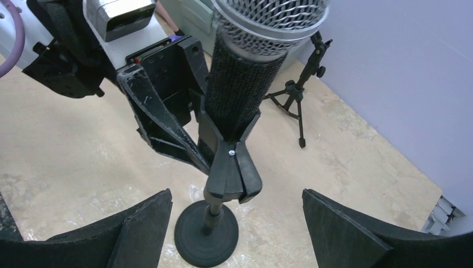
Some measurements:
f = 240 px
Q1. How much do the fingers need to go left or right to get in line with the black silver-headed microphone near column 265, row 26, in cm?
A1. For the fingers to line up with the black silver-headed microphone near column 265, row 26, the hand should shift 1.2 centimetres to the right.

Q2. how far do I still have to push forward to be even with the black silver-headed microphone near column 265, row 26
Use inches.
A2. The fingertips would come level with the black silver-headed microphone near column 265, row 26 after a forward move of 0.5 inches.

